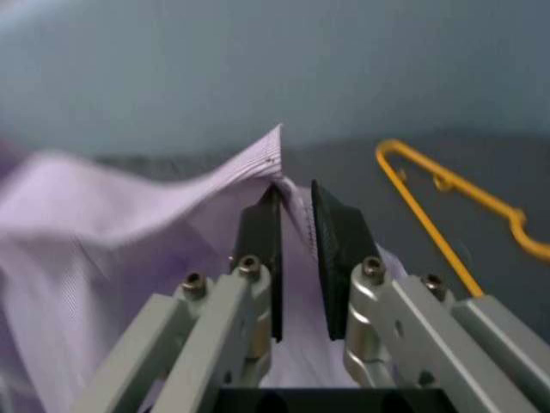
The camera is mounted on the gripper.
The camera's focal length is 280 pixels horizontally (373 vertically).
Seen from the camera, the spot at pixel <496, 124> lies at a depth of 19 in.
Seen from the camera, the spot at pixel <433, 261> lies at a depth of 15 in.
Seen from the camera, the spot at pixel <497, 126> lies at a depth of 19 in.
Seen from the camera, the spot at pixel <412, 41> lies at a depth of 18 in.
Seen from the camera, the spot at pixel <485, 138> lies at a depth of 20 in.
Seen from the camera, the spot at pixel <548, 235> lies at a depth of 14 in.
